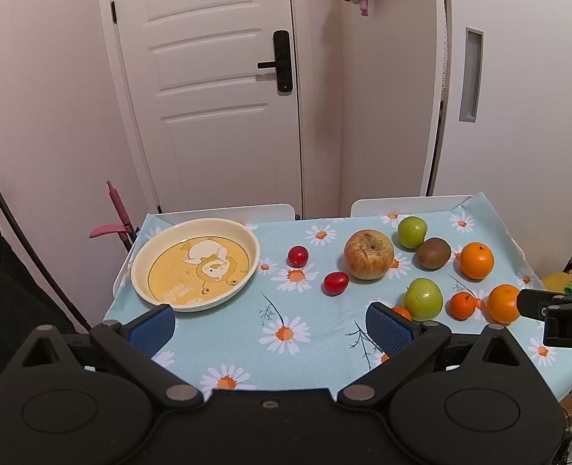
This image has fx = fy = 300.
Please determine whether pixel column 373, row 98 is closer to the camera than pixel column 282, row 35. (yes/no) yes
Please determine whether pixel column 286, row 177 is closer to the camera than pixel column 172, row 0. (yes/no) no
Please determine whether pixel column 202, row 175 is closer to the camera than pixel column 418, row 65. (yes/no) no
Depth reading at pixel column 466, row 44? 42.4 cm.
